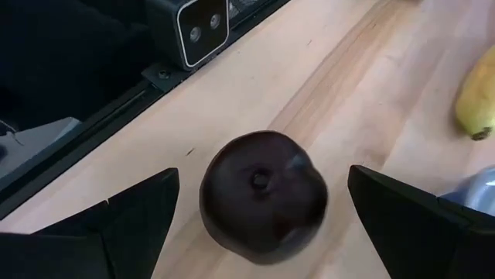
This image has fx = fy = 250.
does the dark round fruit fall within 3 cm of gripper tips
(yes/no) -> yes
